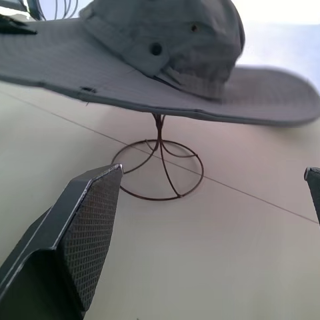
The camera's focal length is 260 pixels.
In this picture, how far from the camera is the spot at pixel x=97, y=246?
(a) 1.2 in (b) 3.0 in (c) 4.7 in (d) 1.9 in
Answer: b
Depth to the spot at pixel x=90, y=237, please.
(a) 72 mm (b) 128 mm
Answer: a
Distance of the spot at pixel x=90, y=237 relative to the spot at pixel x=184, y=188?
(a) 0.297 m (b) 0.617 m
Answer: a
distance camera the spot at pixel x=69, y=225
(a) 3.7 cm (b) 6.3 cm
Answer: b
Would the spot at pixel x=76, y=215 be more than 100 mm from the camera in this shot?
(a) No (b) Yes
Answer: a
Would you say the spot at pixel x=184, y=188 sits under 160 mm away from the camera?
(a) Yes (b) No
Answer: b
